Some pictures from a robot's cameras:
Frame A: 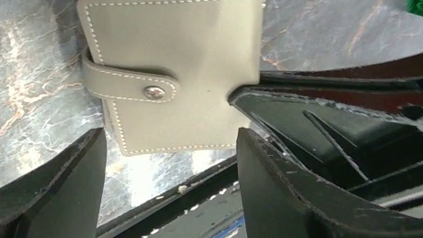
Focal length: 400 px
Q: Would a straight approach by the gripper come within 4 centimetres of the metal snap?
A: yep
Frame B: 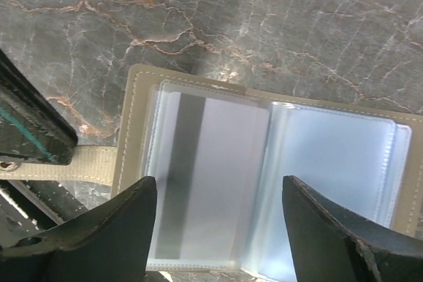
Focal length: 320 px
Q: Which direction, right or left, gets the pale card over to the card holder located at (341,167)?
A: right
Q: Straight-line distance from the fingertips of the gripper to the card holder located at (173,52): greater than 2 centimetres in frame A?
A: yep
